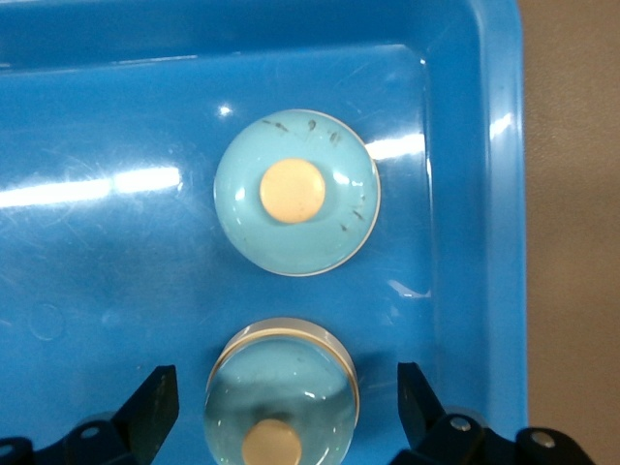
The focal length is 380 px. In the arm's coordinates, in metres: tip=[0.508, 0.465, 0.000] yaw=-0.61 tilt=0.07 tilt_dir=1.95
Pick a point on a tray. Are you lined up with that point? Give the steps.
Tray: pixel (128, 96)
Going straight down, the gripper lands at: (287, 370)
Offset right in the image ≈ -0.065 m
Offset up in the image ≈ 0.119 m
Image right, in the arm's axes = (cos(yaw), sin(yaw)) = (cos(-0.61), sin(-0.61)) = (0.820, -0.573)
Image up, in the arm's axes = (-sin(yaw), cos(yaw)) = (0.573, 0.820)
Move = offset right * image right + offset up * image up = -0.065 * (0.820, -0.573) + 0.119 * (0.573, 0.820) = (0.015, 0.135) m
Target = tip + move = (0.508, 0.465) + (0.015, 0.135) = (0.523, 0.600) m
Distance to move = sqrt(0.015^2 + 0.135^2) = 0.136 m
Lined up (within 0.02 m)? 0.136 >= 0.02, so no
